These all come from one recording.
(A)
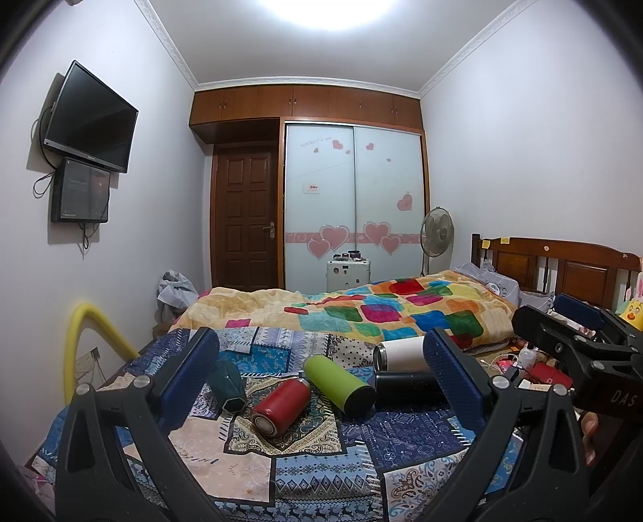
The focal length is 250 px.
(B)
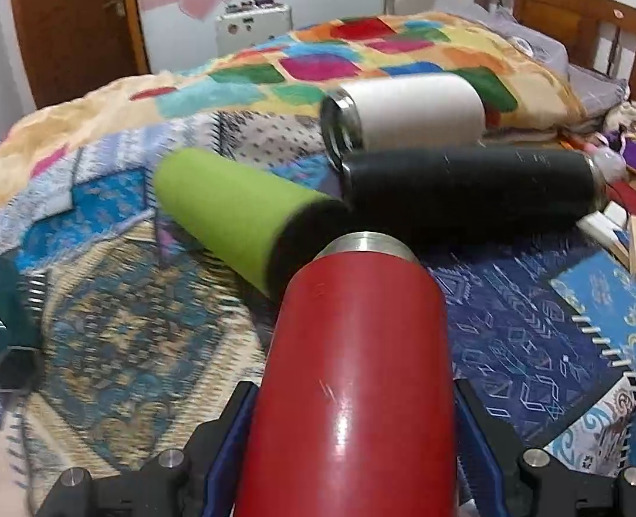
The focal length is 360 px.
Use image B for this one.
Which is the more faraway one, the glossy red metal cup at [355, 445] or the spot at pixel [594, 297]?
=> The spot at pixel [594, 297].
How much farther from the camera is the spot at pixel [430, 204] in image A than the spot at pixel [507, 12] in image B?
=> 1.3 m.
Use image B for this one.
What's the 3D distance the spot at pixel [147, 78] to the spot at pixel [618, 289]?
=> About 1.1 m.
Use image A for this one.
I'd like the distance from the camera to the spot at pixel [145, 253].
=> About 1.5 m.
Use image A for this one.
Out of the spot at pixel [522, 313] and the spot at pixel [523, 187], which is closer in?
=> The spot at pixel [522, 313].
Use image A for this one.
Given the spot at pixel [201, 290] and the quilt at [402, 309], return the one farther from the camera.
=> The spot at pixel [201, 290].
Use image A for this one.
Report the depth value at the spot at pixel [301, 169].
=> About 2.3 m.
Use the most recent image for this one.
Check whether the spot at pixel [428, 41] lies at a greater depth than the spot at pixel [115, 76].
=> No.
